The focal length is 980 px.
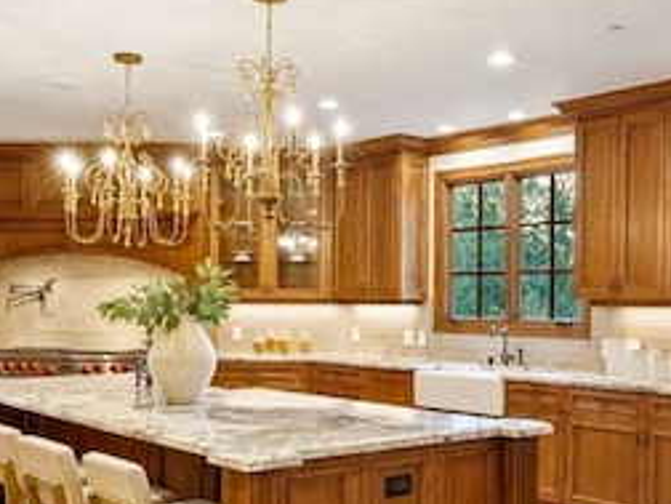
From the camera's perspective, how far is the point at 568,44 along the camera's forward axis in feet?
16.2

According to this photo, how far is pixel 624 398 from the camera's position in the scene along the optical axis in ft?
17.8

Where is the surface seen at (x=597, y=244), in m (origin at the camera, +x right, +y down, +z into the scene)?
(1.66, -0.05, 6.06)

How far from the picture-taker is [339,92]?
6.22 meters

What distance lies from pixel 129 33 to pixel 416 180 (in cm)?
337

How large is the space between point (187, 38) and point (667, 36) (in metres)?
2.38

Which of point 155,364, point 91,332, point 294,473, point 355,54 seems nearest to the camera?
point 294,473

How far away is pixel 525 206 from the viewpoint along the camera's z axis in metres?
7.18

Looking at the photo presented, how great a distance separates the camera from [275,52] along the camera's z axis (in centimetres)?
528

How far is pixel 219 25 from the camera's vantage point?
4.77m

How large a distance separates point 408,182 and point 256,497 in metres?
5.03

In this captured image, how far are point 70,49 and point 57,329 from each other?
4.18 meters

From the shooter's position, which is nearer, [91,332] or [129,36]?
[129,36]

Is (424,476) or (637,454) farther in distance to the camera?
(637,454)

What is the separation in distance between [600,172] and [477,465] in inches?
118

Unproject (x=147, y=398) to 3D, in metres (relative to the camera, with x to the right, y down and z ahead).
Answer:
(-0.86, 0.68, 4.60)

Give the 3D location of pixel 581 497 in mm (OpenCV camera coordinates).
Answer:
(1469, 1459, 5648)

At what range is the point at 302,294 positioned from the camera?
27.5ft

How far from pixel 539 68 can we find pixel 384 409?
2.31 metres

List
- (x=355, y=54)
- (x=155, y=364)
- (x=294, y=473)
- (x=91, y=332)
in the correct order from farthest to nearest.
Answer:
(x=91, y=332)
(x=355, y=54)
(x=155, y=364)
(x=294, y=473)

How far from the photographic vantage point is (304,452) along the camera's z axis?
10.3 ft

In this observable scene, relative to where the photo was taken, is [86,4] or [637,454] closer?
[86,4]

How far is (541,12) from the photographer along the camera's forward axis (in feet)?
14.5
